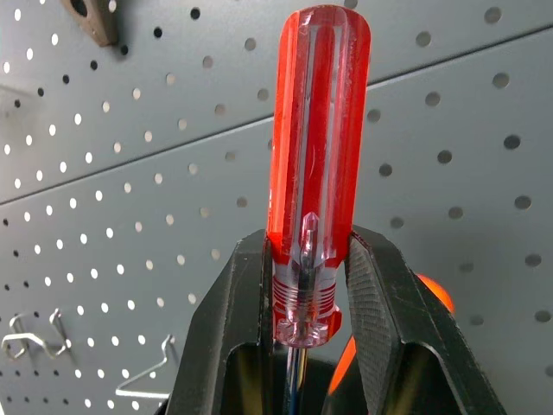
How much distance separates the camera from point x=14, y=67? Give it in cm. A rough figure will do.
Somewhere near 25 cm.
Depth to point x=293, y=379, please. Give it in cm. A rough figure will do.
Looks like 10 cm.
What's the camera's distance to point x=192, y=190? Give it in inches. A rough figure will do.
Around 9 in.
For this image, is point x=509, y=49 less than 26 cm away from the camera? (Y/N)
Y
